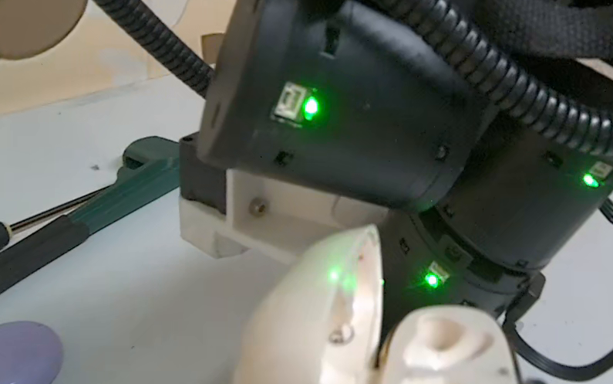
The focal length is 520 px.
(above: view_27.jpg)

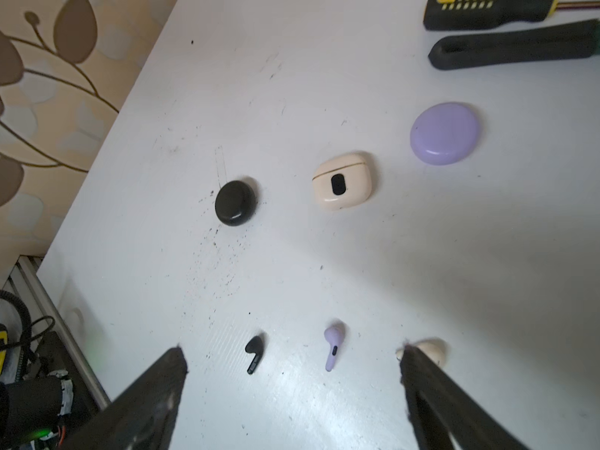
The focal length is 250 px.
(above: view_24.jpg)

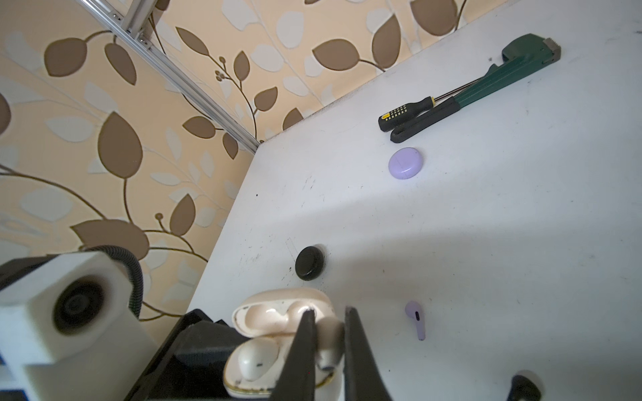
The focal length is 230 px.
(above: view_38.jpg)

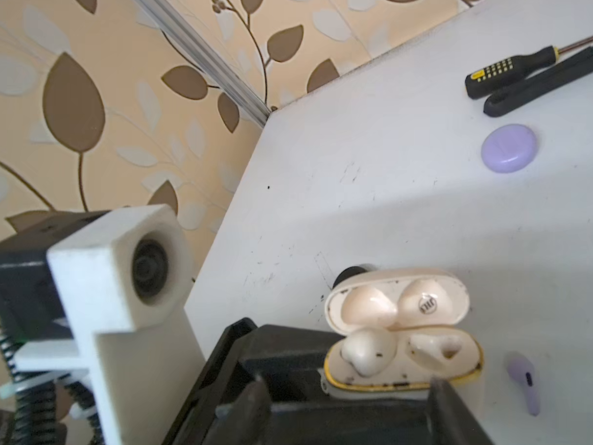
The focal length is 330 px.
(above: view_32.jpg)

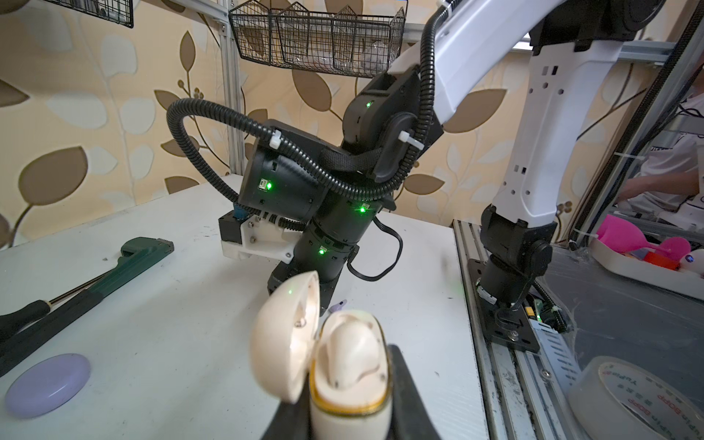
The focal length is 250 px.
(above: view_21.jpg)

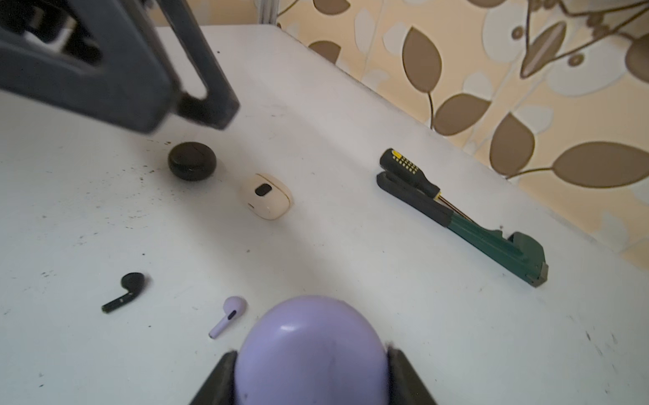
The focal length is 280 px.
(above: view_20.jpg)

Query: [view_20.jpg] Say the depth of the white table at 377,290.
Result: 0.277 m
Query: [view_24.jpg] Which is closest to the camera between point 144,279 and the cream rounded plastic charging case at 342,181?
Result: The cream rounded plastic charging case at 342,181
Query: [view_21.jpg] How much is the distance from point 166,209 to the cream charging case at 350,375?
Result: 0.640 m
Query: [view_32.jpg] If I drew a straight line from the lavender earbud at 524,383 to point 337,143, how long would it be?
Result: 0.400 m
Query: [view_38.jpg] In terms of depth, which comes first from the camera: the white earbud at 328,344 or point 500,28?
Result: The white earbud at 328,344
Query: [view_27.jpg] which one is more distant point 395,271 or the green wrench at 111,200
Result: The green wrench at 111,200
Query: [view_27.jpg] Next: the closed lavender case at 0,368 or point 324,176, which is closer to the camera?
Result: Point 324,176
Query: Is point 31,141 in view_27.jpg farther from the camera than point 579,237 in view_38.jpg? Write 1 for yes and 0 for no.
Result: 1
